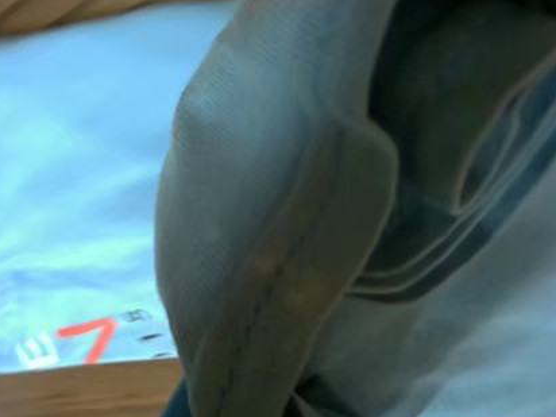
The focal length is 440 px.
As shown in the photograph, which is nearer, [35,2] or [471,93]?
[471,93]

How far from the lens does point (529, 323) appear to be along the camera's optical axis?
7.78 inches

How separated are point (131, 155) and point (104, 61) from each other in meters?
0.038

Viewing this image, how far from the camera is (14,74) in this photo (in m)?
0.158

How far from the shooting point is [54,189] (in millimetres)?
190

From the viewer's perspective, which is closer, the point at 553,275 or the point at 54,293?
the point at 553,275

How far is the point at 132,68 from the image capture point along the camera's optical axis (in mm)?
155

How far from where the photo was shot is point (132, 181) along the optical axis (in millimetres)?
182

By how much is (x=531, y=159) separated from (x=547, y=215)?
0.093ft

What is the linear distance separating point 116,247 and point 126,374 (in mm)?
137

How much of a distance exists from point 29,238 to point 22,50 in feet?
0.315

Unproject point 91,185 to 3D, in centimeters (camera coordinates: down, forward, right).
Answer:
(-1.0, 18.6, -8.3)

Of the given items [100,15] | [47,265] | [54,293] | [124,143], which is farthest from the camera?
[54,293]

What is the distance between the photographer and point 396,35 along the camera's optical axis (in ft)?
0.435

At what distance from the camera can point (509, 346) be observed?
8.15 inches

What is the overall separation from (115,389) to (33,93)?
0.236 metres

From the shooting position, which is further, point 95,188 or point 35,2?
point 95,188

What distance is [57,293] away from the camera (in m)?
0.242

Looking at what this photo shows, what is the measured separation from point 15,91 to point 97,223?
0.067 meters

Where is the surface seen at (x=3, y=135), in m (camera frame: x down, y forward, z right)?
(-0.031, 0.175, -0.117)

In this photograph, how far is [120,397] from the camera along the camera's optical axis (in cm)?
31.8

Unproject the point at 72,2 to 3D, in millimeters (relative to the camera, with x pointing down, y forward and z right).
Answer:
(-74, 150, -74)

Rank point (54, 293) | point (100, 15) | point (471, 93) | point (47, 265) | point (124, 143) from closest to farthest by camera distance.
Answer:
point (471, 93), point (100, 15), point (124, 143), point (47, 265), point (54, 293)
